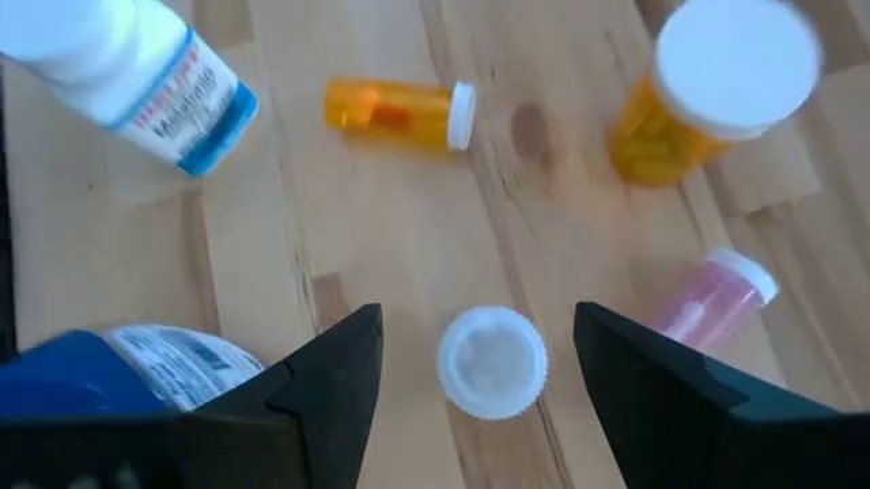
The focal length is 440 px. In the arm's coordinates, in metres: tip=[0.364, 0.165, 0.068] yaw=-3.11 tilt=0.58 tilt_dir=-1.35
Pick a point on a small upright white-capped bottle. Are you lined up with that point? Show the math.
Small upright white-capped bottle: pixel (492, 359)
Going straight down, the gripper lands at: (489, 323)
Gap right in the image ≈ 0.001 m
Gap up in the image ≈ -0.010 m
Image right, in the arm's axes = (cos(yaw), sin(yaw)) = (cos(-3.11), sin(-3.11)) = (-1.000, -0.032)
Image up, in the arm's axes = (-sin(yaw), cos(yaw)) = (0.032, -1.000)
Move = gap right × image right + gap up × image up = 0.001 × (-1.000, -0.032) + (-0.010) × (0.032, -1.000) = (-0.001, 0.010) m
Target = tip + move = (0.364, 0.165) + (-0.001, 0.010) = (0.363, 0.175) m
Distance to move = √((-0.001)² + 0.010²) = 0.010 m
Lined up (within 0.02 m)? 0.010 < 0.02, so yes
